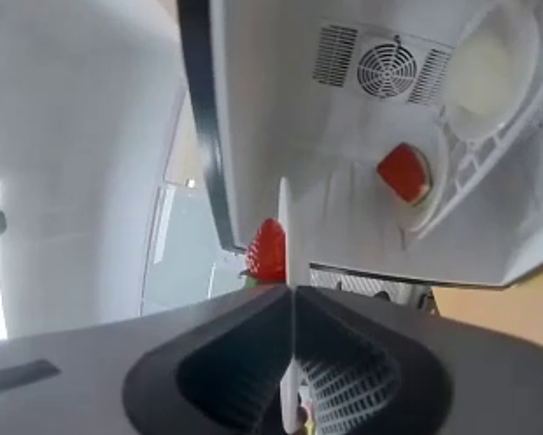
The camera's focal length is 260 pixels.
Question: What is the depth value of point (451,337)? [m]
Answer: I'd say 0.066m.

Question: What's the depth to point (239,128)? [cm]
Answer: Somewhere near 22.0cm.

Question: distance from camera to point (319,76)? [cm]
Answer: That's 34.1cm.

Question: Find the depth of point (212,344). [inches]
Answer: 2.9in, roughly.

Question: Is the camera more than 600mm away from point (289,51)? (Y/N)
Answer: N

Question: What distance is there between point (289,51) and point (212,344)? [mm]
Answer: Looks like 359mm.

